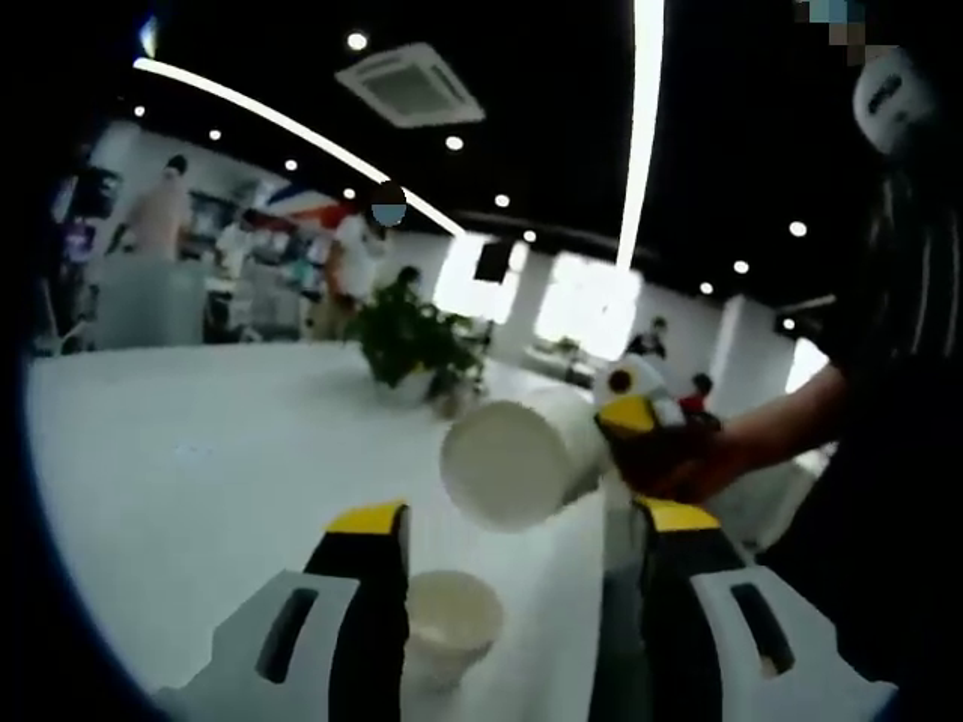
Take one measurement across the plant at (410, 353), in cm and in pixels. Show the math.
Actual size ≈ 23.4 cm
Edge pixels: (394, 387), (434, 306)
Size in pixels = √((434 - 394)² + (387 - 306)²) = 90 px
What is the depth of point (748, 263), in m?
3.466
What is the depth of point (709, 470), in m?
0.263
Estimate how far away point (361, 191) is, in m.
4.676
